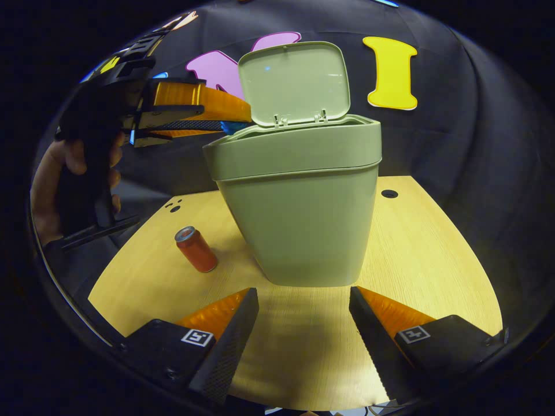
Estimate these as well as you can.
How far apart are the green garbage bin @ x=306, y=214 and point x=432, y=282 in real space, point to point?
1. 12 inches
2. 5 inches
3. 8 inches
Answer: 1
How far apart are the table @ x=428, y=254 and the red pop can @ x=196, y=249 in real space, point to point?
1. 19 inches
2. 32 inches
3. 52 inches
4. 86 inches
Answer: 1
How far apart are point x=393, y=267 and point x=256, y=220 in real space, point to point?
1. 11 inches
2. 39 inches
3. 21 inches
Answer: 1
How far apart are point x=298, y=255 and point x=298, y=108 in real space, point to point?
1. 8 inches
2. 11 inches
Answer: 2
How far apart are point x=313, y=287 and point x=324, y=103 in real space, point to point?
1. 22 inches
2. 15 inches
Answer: 2
